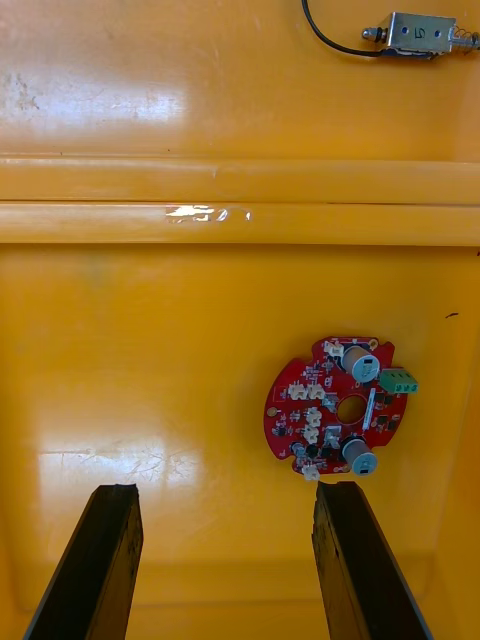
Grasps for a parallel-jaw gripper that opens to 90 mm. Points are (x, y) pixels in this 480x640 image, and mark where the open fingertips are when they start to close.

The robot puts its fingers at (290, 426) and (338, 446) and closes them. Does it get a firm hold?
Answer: No

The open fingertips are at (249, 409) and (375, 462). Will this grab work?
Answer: Yes

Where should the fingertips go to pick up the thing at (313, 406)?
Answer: [[248, 411], [381, 451]]

